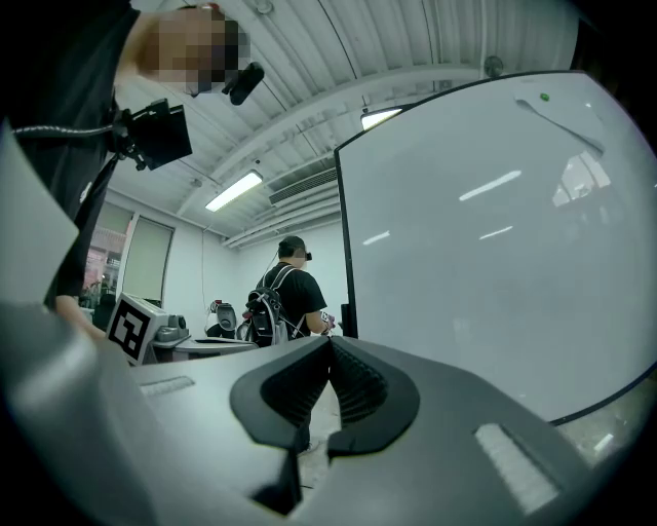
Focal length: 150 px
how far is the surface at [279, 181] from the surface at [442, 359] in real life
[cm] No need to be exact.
246 cm.
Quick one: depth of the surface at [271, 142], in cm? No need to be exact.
143 cm.
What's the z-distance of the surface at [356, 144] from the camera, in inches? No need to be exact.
18 in.
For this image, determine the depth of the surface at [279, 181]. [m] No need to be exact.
2.05 m.
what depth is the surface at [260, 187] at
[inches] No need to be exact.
80 in.
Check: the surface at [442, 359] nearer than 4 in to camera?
No.
